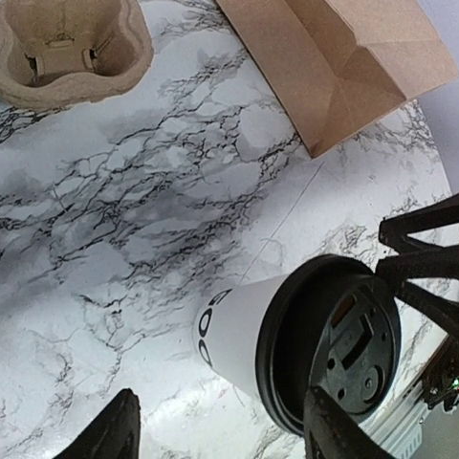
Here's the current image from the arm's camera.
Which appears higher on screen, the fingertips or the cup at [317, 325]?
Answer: In the image, the cup at [317, 325] appears higher than the fingertips.
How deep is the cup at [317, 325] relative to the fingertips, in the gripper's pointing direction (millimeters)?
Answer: 33 mm or so.
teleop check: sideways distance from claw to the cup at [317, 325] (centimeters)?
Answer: Roughly 3.8 cm right for the cup at [317, 325].
